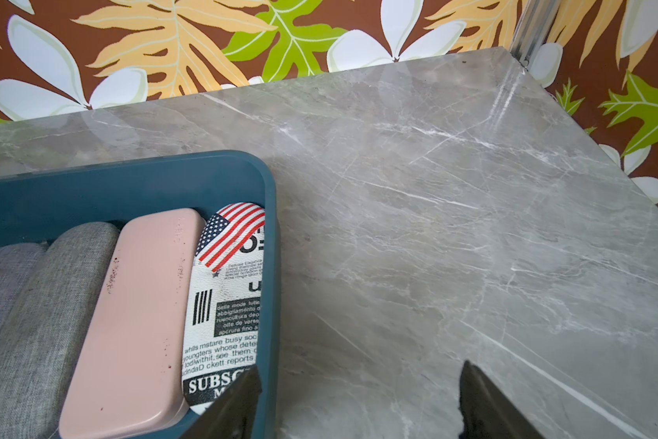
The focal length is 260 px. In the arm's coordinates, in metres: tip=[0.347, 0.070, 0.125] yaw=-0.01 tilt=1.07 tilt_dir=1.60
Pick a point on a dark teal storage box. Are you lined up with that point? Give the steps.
Dark teal storage box: at (84, 196)
Spot straight below the gripper: (363, 407)
Error right in the picture ~ -0.247 m
Error up in the picture ~ 0.145 m
Picture right, in the arm's axes = (cos(yaw), sin(yaw)) = (cos(-0.01), sin(-0.01)) = (1.000, -0.010)
Picture up, in the arm's axes = (-sin(yaw), cos(yaw)) = (0.010, 1.000)
Move = error right * picture right + error up * picture up = -0.247 * (1.000, -0.010) + 0.145 * (0.010, 1.000) = (-0.246, 0.147) m
New position = tip + move = (0.347, 0.070) + (-0.246, 0.147) = (0.101, 0.217) m
Distance to move = sqrt((-0.246)**2 + 0.147**2) = 0.287 m
Lined up (within 0.02 m)? 0.287 >= 0.02, so no
